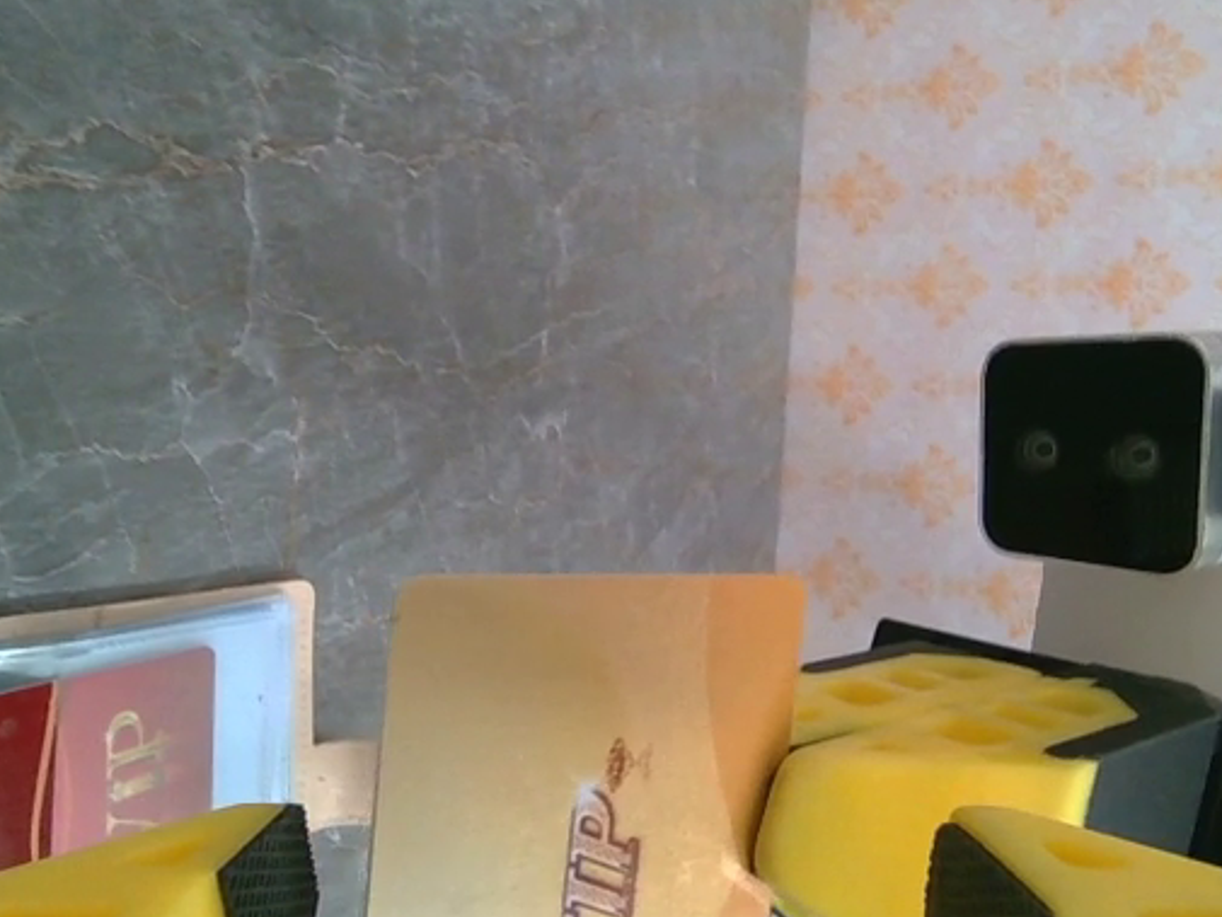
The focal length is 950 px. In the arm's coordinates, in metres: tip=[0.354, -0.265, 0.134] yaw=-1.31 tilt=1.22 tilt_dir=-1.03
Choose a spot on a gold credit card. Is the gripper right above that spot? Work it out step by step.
Gold credit card: at (548, 809)
Going straight down, the gripper lands at: (441, 811)
Error right in the picture ≈ 0.008 m
Error up in the picture ≈ -0.002 m
Picture right, in the arm's axes = (cos(yaw), sin(yaw)) = (cos(-1.31), sin(-1.31)) = (0.258, -0.966)
Picture up, in the arm's axes = (-sin(yaw), cos(yaw)) = (0.966, 0.258)
Move = error right × picture right + error up × picture up = 0.008 × (0.258, -0.966) + (-0.002) × (0.966, 0.258) = (0.000, -0.008) m
Goal = tip + move = (0.354, -0.265) + (0.000, -0.008) = (0.354, -0.273) m
Distance to move = √(0.000² + (-0.008)²) = 0.008 m
Lined up (within 0.02 m)? 0.008 < 0.02, so yes
